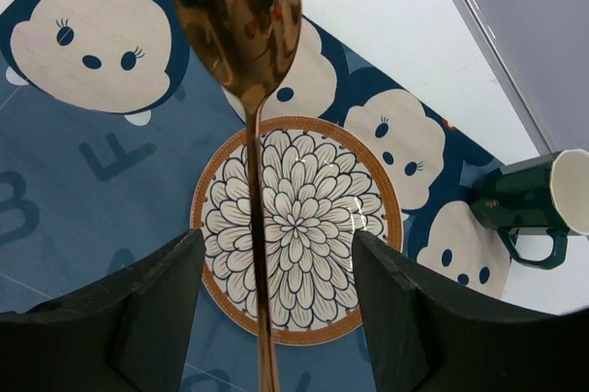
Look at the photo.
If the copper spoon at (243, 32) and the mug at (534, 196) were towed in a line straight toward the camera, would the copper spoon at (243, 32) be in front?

yes

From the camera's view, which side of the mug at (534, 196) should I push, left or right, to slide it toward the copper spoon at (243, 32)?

right

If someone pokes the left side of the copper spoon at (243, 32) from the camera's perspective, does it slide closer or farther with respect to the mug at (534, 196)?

closer

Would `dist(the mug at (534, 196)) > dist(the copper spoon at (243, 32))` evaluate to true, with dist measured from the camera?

yes

